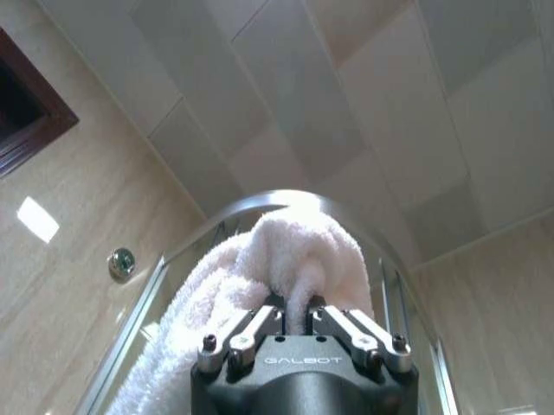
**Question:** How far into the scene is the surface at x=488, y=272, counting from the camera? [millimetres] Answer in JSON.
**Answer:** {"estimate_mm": 1163}

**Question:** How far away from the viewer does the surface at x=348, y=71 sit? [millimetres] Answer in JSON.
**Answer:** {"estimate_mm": 1082}

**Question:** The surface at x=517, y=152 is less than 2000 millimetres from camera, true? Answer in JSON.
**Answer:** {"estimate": true}

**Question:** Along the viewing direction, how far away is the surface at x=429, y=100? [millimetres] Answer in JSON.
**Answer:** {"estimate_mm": 1073}

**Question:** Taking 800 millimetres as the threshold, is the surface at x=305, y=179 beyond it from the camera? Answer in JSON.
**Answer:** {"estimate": true}

